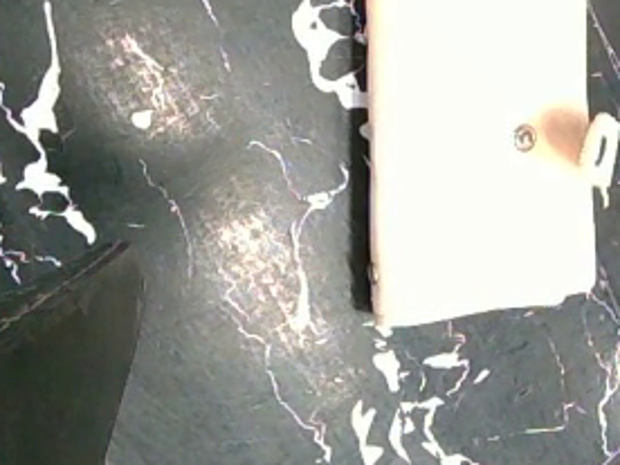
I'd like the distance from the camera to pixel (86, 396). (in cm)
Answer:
Roughly 13.0 cm
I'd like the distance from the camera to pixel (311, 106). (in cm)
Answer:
Roughly 26.0 cm
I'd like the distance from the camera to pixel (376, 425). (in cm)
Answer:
Roughly 28.7 cm
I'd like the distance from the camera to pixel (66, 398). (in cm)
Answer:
Roughly 12.2 cm
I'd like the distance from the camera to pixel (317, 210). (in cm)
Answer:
Roughly 26.7 cm
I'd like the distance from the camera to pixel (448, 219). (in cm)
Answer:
Roughly 26.4 cm
